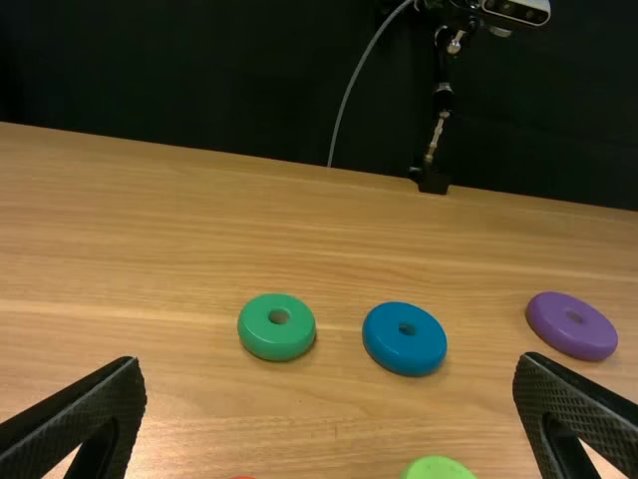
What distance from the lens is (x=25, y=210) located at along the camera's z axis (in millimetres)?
373

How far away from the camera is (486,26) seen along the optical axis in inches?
18.40

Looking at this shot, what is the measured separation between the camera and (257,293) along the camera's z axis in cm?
33.5

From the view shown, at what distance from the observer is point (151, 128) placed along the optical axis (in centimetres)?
65.1

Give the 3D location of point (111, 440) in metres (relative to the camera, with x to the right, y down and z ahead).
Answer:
(-0.038, 0.036, 0.069)

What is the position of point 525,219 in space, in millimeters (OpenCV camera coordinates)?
(313, -29, 596)

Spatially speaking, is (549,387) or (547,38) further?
(547,38)

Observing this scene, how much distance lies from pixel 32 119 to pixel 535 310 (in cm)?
76.3

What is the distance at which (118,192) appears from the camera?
1.421 ft

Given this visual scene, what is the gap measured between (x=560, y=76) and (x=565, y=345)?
22.00 inches

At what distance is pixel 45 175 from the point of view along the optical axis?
435 mm

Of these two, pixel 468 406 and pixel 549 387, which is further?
pixel 468 406

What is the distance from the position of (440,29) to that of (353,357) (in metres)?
0.446

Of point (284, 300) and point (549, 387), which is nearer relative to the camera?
point (549, 387)

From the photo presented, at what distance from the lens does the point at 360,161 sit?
72.5 centimetres

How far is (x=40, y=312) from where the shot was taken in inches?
10.77

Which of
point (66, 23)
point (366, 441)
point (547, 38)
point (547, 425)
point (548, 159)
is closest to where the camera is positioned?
point (547, 425)

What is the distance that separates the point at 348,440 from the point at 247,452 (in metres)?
0.061

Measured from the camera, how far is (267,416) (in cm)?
24.0

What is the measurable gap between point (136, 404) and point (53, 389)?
0.202 m

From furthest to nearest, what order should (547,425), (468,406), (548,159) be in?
(548,159) → (468,406) → (547,425)

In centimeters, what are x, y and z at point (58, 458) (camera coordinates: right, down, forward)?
(-3.9, 3.3, 5.7)

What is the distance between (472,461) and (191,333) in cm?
20.6
